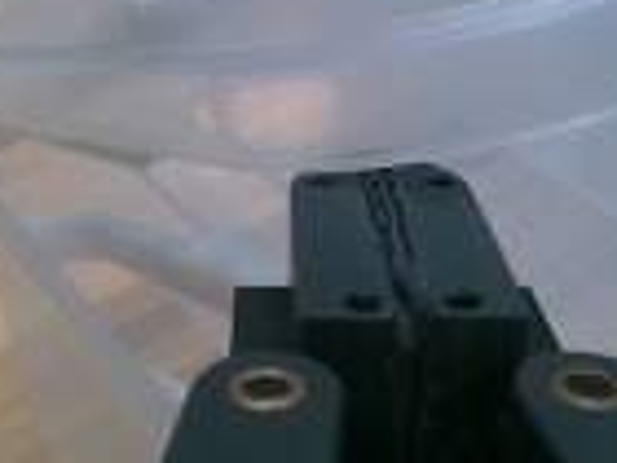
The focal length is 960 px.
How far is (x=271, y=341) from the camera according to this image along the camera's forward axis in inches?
3.53

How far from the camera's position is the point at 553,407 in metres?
0.072

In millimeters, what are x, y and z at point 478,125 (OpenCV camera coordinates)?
(21, -13, 121)

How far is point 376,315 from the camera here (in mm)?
82

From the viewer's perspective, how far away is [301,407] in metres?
0.071

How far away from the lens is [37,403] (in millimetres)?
273

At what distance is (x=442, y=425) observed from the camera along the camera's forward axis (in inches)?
3.27

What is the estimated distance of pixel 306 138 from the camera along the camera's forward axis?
0.398 feet

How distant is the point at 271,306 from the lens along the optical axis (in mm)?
94

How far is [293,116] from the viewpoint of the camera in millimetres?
121
